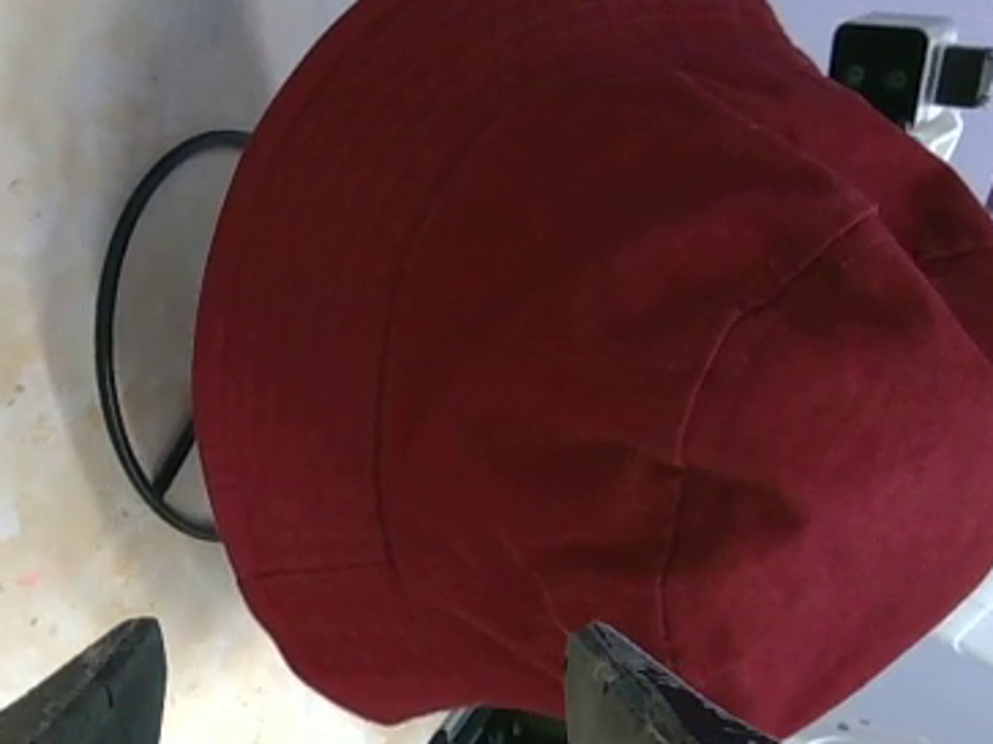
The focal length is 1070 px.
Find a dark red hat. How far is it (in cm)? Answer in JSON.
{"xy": [598, 322], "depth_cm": 22.7}
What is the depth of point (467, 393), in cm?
24.1
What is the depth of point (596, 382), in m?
0.227
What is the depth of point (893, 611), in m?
0.241
